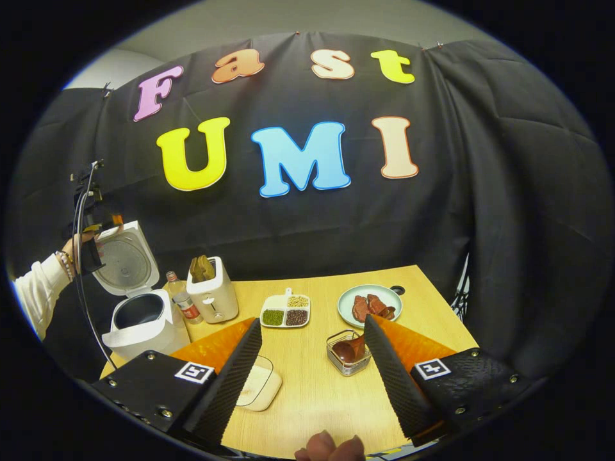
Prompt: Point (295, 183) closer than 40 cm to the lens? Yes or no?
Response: No.

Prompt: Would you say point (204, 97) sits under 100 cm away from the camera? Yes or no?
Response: Yes.

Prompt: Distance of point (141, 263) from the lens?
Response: Approx. 46.2 cm.

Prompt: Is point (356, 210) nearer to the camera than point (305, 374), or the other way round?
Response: Point (305, 374).

